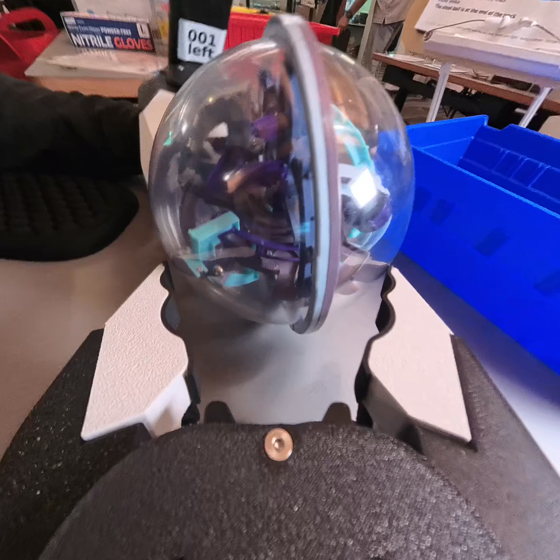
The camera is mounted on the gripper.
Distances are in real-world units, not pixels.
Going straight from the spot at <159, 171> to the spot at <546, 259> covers 0.254 m.
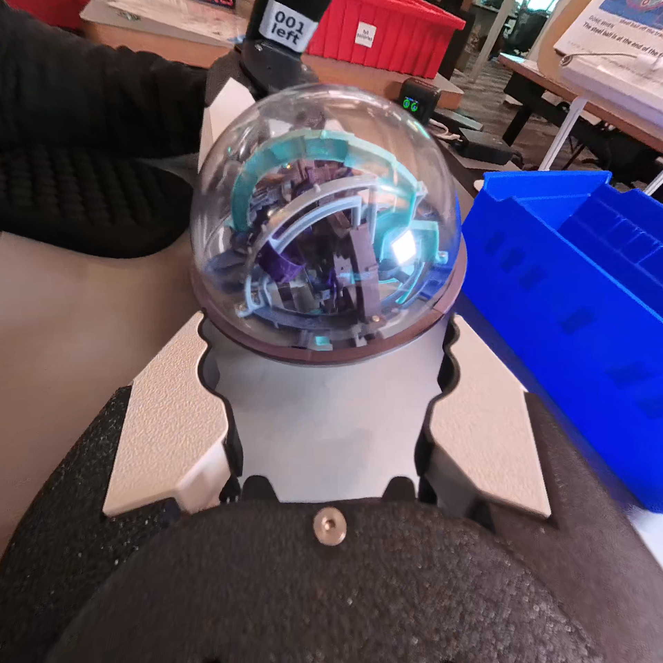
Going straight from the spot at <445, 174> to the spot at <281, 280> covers 0.090 m.
